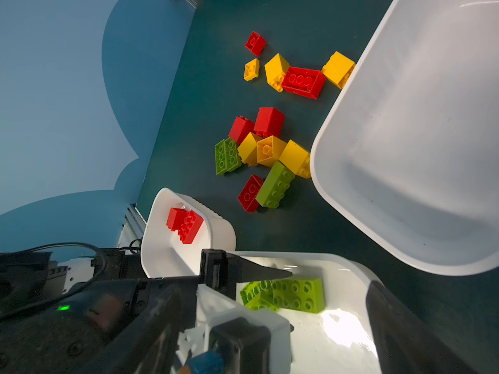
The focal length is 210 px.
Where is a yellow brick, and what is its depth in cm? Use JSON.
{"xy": [294, 158], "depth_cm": 28.4}
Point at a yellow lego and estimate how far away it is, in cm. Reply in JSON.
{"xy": [338, 68], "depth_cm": 28.7}
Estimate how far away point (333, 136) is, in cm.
23.2
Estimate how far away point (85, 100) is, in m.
0.619
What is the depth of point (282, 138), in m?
0.348
